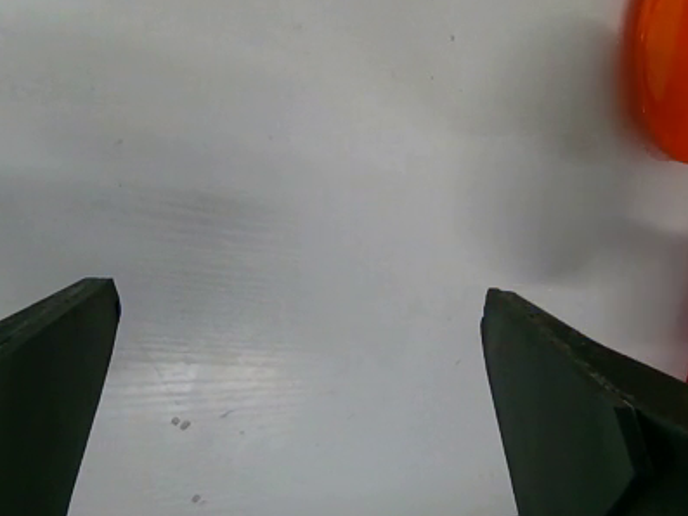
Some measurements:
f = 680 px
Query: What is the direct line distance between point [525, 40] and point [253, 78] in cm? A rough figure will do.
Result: 16
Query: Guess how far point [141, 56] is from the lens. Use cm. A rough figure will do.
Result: 25
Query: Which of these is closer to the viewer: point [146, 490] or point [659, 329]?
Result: point [146, 490]
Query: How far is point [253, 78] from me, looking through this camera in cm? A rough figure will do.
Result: 28
